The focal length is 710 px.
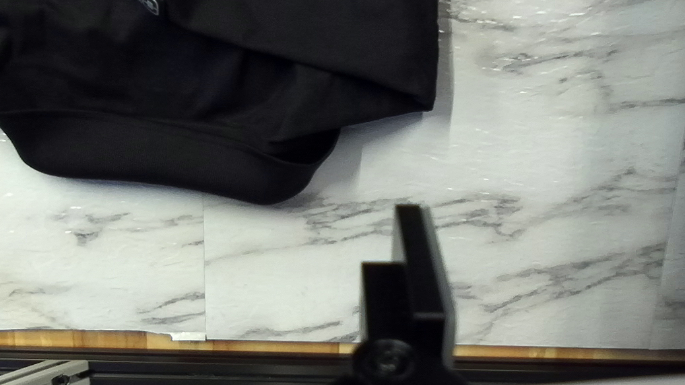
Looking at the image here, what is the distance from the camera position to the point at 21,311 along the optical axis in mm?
471

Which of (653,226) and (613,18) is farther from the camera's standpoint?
(653,226)

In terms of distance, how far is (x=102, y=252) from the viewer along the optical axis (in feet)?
1.52

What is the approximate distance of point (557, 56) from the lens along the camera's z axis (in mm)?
441

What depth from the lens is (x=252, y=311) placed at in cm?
47.6

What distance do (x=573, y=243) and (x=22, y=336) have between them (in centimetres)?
37.5

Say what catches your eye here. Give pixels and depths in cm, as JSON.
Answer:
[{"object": "neckband", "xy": [158, 150], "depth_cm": 41.9}]

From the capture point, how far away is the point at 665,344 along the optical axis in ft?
1.61

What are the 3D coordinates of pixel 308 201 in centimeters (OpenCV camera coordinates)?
(-2.2, 0.6, 45.9)

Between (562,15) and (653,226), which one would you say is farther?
(653,226)

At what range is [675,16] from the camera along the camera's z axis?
1.434 feet

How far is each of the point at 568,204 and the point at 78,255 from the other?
322 mm

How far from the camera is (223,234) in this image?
0.46 metres

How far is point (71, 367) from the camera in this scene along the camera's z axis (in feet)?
1.51

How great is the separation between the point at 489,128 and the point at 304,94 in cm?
12.3

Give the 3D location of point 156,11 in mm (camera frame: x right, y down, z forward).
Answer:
(-103, -100, 396)

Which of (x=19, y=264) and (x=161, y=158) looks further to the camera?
(x=19, y=264)

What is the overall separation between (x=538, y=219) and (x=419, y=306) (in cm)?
37.6
